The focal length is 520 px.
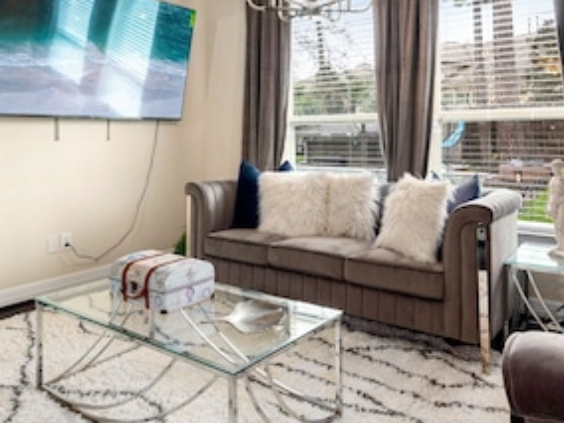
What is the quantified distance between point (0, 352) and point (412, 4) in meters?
2.94

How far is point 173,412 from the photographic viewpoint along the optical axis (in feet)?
6.86

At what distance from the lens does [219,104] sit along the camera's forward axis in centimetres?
437

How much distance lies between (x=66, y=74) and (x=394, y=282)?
2.43 m

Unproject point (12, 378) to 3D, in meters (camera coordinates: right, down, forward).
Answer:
(-1.13, 0.69, 2.40)

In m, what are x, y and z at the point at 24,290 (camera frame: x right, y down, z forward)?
(-1.63, 0.48, 3.54)

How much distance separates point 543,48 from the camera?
9.30 ft

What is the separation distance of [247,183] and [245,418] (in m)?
1.66

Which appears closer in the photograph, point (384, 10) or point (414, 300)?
point (414, 300)

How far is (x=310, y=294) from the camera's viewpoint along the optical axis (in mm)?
2880

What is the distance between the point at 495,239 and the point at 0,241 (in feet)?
9.59

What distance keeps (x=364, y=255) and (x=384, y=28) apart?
5.04 ft

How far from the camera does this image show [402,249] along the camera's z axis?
2617 mm

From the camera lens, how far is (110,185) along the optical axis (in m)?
3.92

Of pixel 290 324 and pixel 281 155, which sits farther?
pixel 281 155

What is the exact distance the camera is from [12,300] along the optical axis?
3.48 m

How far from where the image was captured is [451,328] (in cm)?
243

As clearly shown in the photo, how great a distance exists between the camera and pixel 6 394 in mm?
2261

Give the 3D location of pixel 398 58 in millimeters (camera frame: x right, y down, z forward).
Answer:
(756, -990, 3189)

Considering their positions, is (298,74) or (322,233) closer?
(322,233)

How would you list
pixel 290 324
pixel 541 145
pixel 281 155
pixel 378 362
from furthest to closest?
pixel 281 155, pixel 541 145, pixel 378 362, pixel 290 324

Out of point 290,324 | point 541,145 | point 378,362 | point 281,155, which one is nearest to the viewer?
point 290,324

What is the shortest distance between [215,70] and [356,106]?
1.38m
